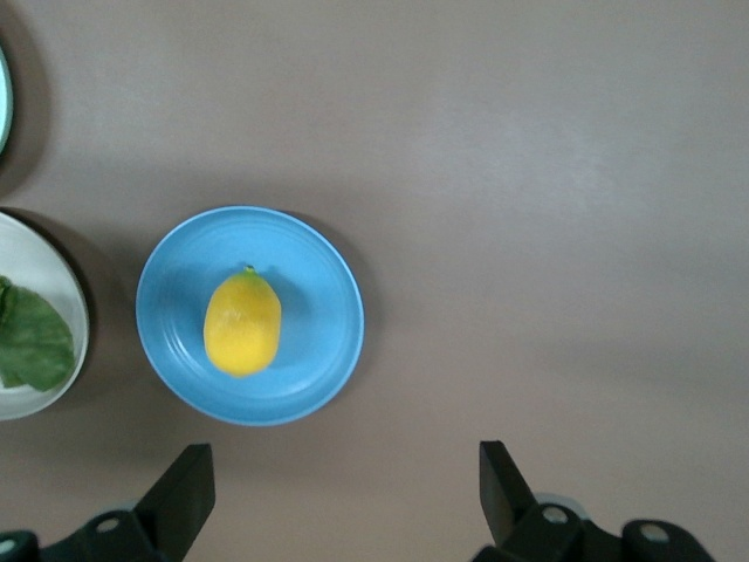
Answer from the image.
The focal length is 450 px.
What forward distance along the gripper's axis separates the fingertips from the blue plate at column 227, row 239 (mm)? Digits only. 239
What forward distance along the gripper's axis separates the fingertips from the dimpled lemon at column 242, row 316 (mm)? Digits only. 193
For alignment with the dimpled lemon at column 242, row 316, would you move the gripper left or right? left
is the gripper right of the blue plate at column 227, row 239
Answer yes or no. yes
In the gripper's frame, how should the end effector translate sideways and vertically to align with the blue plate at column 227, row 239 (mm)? left: 117; up: 70
